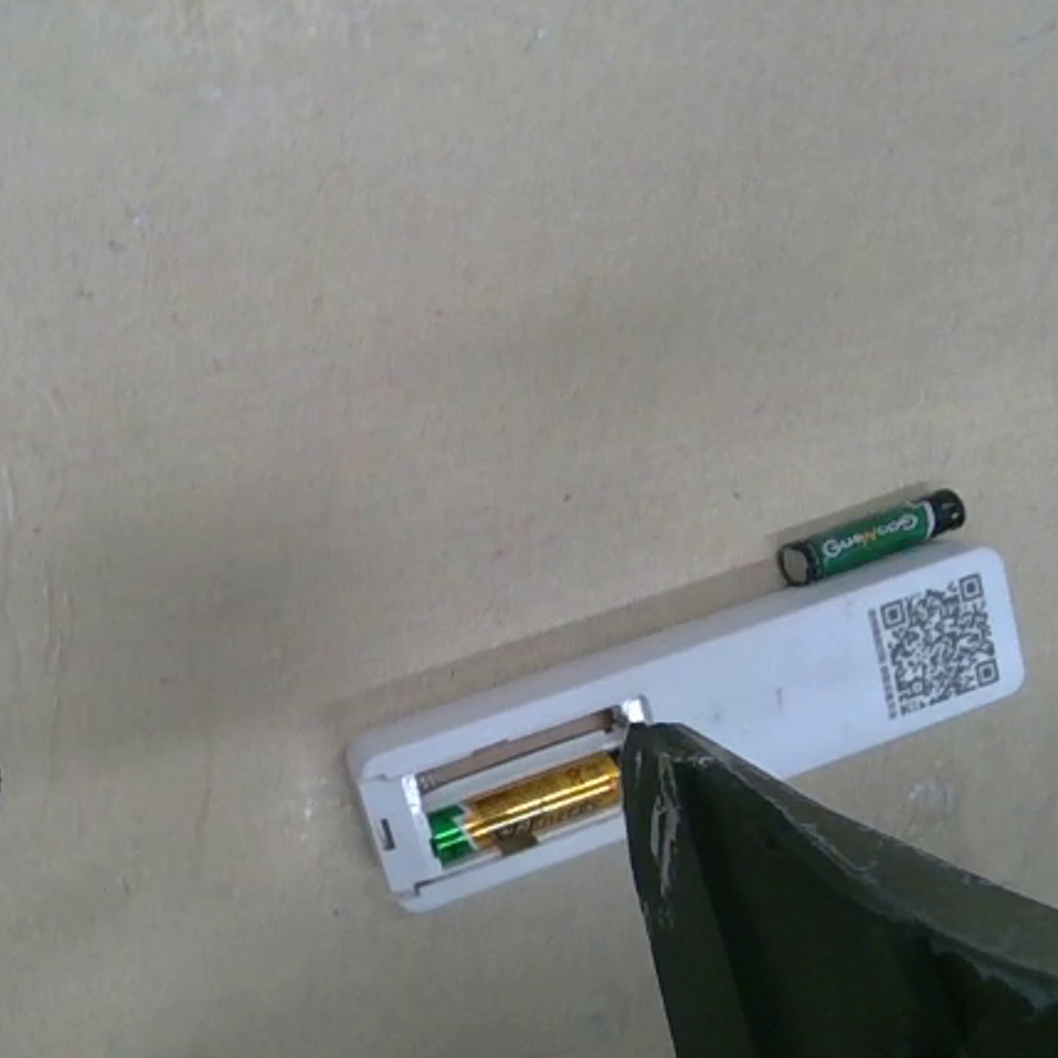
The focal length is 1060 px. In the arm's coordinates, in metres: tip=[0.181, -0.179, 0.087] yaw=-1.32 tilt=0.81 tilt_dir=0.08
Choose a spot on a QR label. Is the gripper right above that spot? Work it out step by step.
QR label: at (938, 652)
Spot straight below the gripper: (271, 666)
Gap right in the picture ≈ 0.141 m
Gap up in the picture ≈ 0.003 m
Picture right, in the arm's axes = (cos(yaw), sin(yaw)) = (cos(-1.32), sin(-1.32)) = (0.248, -0.969)
Picture up, in the arm's axes = (-sin(yaw), cos(yaw)) = (0.969, 0.248)
Move = gap right * picture right + gap up * picture up = 0.141 * (0.248, -0.969) + 0.003 * (0.969, 0.248) = (0.038, -0.136) m
New position = tip + move = (0.181, -0.179) + (0.038, -0.136) = (0.219, -0.315) m
Length of the move = sqrt(0.038^2 + (-0.136)^2) = 0.141 m
Lined up (within 0.02 m)? 0.141 >= 0.02, so no
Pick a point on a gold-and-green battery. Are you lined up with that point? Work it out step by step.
Gold-and-green battery: at (930, 516)
Spot straight below the gripper: (271, 666)
Gap right in the picture ≈ 0.147 m
Gap up in the picture ≈ 0.033 m
Picture right, in the arm's axes = (cos(yaw), sin(yaw)) = (cos(-1.32), sin(-1.32)) = (0.248, -0.969)
Picture up, in the arm's axes = (-sin(yaw), cos(yaw)) = (0.969, 0.248)
Move = gap right * picture right + gap up * picture up = 0.147 * (0.248, -0.969) + 0.033 * (0.969, 0.248) = (0.068, -0.134) m
New position = tip + move = (0.181, -0.179) + (0.068, -0.134) = (0.249, -0.313) m
Length of the move = sqrt(0.068^2 + (-0.134)^2) = 0.150 m
Lined up (within 0.02 m)? 0.150 >= 0.02, so no
